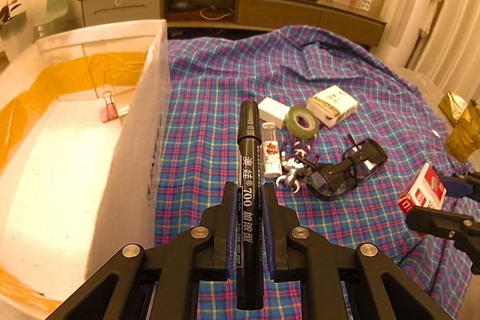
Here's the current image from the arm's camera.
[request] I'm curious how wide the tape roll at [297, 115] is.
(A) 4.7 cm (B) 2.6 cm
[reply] A
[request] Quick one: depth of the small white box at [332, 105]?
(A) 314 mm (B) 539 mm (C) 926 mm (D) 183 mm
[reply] A
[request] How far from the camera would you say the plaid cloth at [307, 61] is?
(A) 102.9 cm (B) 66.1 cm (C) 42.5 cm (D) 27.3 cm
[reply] C
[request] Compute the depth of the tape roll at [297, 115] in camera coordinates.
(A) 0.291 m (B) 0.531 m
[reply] A
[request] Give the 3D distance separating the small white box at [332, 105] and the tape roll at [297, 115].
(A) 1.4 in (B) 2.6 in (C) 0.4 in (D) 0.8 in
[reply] B
